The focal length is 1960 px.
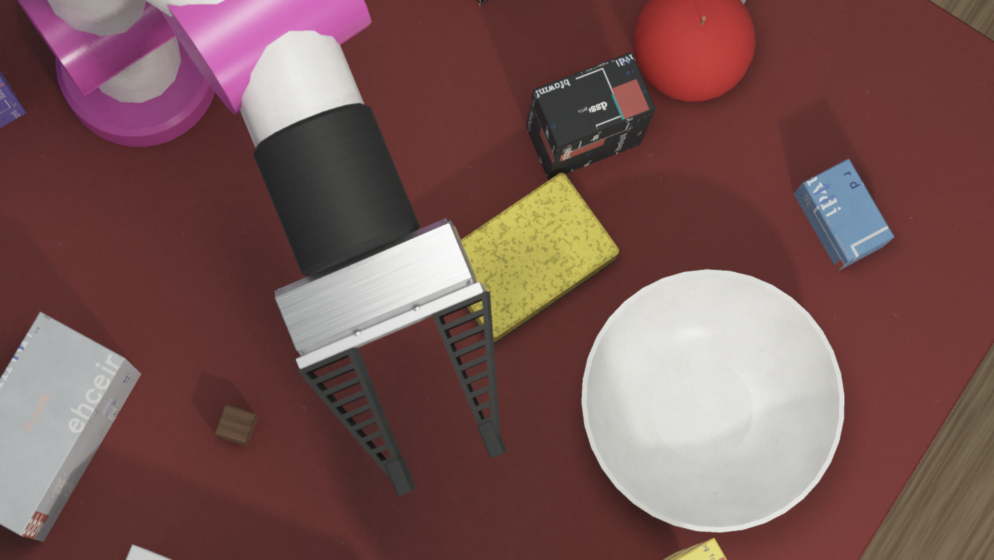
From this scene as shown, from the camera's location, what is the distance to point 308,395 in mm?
1314

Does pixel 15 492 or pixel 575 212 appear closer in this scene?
pixel 15 492

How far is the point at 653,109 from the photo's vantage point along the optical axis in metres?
1.263

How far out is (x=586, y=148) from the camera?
129.6 cm

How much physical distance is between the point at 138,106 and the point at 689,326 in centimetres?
39.7

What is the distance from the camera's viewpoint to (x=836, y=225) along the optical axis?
4.304 feet

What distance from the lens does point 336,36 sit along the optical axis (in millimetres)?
1041

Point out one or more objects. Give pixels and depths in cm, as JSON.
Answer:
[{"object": "box", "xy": [843, 214], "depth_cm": 131.3}, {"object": "bowl", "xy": [713, 401], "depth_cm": 131.9}]

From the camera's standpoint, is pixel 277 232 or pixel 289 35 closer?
pixel 289 35

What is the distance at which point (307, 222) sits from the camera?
1.015 meters

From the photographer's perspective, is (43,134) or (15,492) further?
(43,134)

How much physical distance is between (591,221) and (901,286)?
22.0 cm

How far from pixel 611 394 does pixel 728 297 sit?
0.331ft

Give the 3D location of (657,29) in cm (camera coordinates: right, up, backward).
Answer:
(10.6, 16.6, -130.0)

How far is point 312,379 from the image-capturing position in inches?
40.64

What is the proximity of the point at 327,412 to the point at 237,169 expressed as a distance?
17.8cm

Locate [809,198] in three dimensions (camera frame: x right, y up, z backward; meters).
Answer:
(0.210, 0.055, -1.322)

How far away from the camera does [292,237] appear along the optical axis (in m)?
1.027
